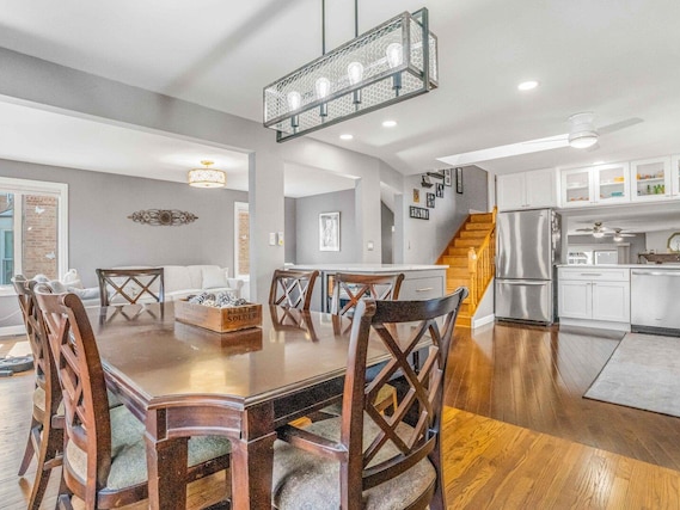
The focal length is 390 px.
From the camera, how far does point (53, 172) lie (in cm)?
560

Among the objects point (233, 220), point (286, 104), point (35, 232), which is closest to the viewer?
point (286, 104)

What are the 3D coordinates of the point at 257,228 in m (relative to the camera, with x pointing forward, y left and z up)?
(3.70, 0.79, 0.25)

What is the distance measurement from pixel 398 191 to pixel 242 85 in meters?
3.35

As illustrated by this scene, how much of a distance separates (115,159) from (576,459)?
5905mm

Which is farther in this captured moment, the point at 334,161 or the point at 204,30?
the point at 334,161

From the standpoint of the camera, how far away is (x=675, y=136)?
4.17 meters

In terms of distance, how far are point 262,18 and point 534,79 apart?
6.49 feet

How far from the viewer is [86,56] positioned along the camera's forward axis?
2476mm

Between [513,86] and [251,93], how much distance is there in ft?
6.62

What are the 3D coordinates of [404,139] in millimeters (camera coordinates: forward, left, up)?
(4235, -705, 1267)

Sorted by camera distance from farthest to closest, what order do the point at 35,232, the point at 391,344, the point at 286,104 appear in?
the point at 35,232 > the point at 286,104 > the point at 391,344

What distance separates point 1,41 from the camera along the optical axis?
2277 mm

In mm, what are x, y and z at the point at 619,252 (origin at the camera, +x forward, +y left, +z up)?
(6428, -4650, 40)

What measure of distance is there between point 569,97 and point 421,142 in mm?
1551

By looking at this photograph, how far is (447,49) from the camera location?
7.92 ft

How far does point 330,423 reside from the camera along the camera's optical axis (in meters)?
1.31

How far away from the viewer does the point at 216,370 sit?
1.10 metres

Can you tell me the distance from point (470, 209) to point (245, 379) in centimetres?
786

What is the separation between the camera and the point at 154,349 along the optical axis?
137 cm

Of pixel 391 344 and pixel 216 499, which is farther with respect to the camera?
pixel 216 499

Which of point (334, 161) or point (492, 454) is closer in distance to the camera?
point (492, 454)

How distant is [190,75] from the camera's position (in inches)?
109
